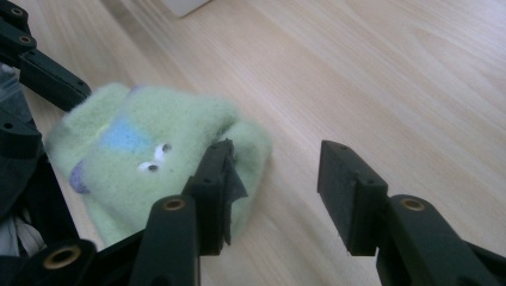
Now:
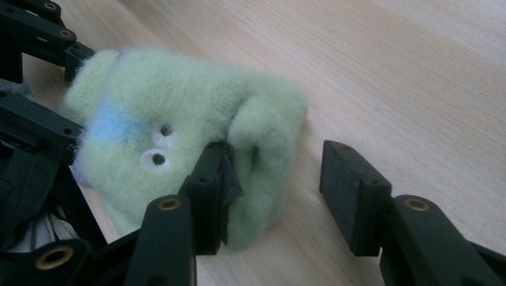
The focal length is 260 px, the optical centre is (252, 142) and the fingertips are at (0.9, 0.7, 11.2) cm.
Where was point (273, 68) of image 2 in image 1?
[251, 111]
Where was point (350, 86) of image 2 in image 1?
[309, 135]
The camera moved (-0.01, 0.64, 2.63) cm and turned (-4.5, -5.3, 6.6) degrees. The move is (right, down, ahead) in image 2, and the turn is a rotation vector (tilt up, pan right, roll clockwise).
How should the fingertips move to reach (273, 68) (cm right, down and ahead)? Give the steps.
In image 1: (251, 111)
Lens distortion: small
Without the rotation = (251, 111) rotated by (4.5, 5.3, -6.6) degrees = (270, 89)
Shift in y = 89 - 68 = 21 px
Pixels from centre = 89 - 142 = -53 px
Depth = (focal length * move down - pixels from centre * move ahead) / shift = (260 * 0.64 - (-53) * 2.63) / 21 = (166.4 - (-139.39)) / 21 = 305.79 / 21 = 14.6 cm
Right of the camera = (x - centre x) * depth / focal length = (273 - 252) * 14.6 / 260 = 1.2 cm
Down from the camera = (y - centre y) * depth / focal length = (68 - 142) * 14.6 / 260 = -4.2 cm
From the fingertips = (right, down, depth) - fingertips = (1.2, -4.2, 14.6) - (0.9, 0.7, 11.2) = (0.3, -4.9, 3.4) cm
If I closed now, would that point be between the fingertips? no
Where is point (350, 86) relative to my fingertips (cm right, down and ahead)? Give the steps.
In image 1: (309, 135)
Lens distortion: small
Without the rotation = (309, 135) rotated by (4.5, 5.3, -6.6) degrees = (333, 106)
Shift in y = 106 - 86 = 20 px
Pixels from centre = 106 - 142 = -36 px
Depth = (focal length * move down - pixels from centre * move ahead) / shift = (260 * 0.64 - (-36) * 2.63) / 20 = (166.4 - (-94.68)) / 20 = 261.08 / 20 = 13.1 cm
Right of the camera = (x - centre x) * depth / focal length = (350 - 252) * 13.1 / 260 = 4.9 cm
Down from the camera = (y - centre y) * depth / focal length = (86 - 142) * 13.1 / 260 = -2.8 cm
From the fingertips = (right, down, depth) - fingertips = (4.9, -2.8, 13.1) - (0.9, 0.7, 11.2) = (4.0, -3.5, 1.9) cm
If I closed now, would that point be between the fingertips? no
